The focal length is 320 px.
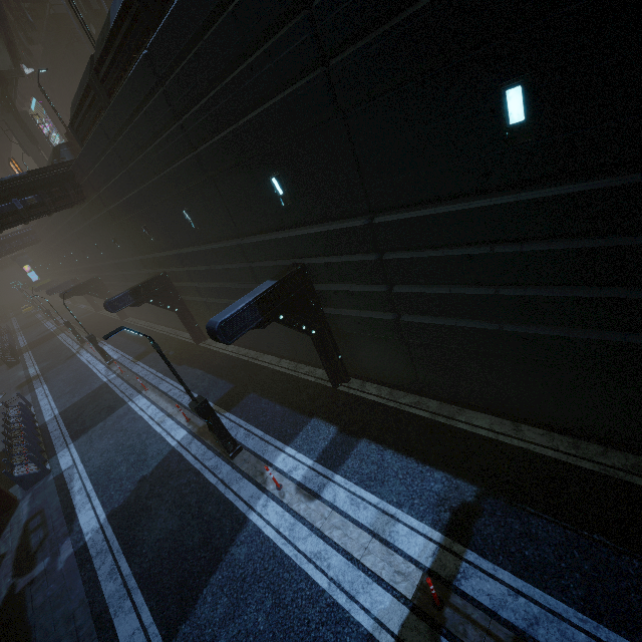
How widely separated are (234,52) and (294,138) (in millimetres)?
2243

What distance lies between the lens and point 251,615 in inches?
271

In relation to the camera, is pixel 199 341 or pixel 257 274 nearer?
pixel 257 274

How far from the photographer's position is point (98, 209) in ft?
65.6

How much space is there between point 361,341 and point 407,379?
1961 millimetres

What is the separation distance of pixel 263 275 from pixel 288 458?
6.53 metres

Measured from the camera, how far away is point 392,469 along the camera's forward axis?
8.57 metres

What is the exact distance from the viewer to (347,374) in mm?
12148

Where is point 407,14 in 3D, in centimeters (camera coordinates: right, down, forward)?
(138, -486, 509)

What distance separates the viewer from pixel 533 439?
26.1 ft

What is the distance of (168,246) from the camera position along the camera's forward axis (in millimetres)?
16953

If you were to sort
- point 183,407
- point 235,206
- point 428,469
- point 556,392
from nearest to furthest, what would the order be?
point 556,392 < point 428,469 < point 235,206 < point 183,407

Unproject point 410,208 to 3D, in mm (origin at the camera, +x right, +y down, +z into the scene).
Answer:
(2044, -2569, 7309)

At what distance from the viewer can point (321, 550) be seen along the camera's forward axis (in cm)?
750

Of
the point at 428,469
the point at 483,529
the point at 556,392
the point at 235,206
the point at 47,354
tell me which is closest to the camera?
the point at 483,529

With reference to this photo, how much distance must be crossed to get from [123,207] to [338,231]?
1448cm

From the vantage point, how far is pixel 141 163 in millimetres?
13219

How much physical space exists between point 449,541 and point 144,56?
15003mm

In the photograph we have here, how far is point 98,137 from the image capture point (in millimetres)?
14422

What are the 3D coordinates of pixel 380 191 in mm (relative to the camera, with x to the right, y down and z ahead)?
(1368, -2977, 7355)

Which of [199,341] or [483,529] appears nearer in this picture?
[483,529]

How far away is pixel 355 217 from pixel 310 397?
6960 millimetres

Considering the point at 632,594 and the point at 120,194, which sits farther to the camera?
the point at 120,194
